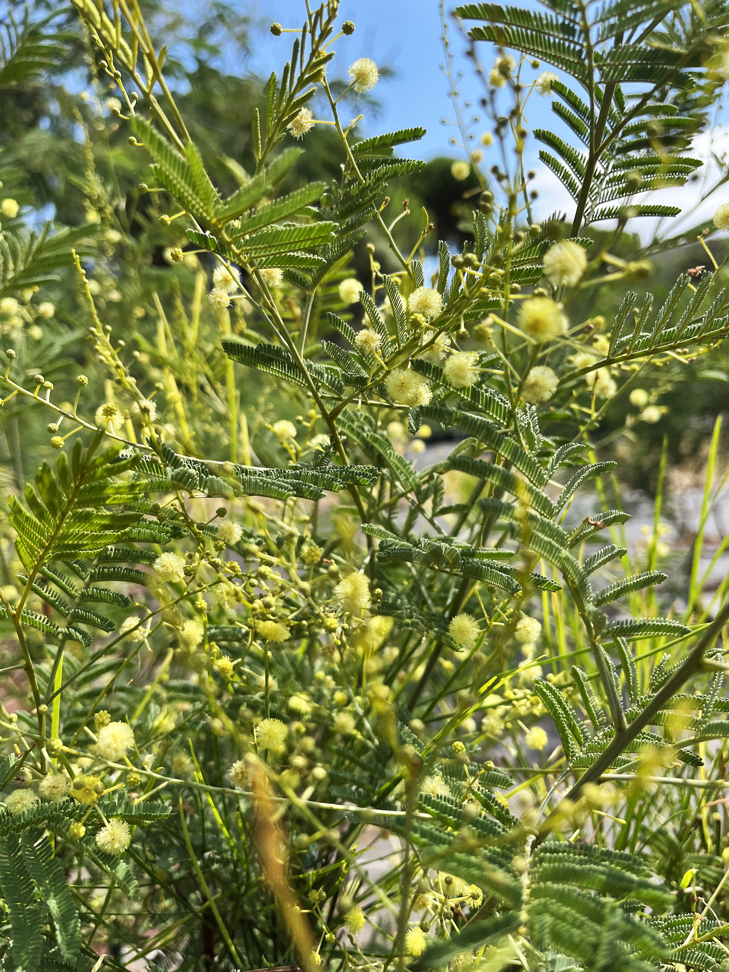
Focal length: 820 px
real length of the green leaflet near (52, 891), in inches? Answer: close to 1.7 in
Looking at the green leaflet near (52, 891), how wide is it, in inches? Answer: Around 0.3 in, I'd say.
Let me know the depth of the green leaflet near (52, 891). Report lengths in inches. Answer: The camera is 10.1 in from the green leaflet near (52, 891).
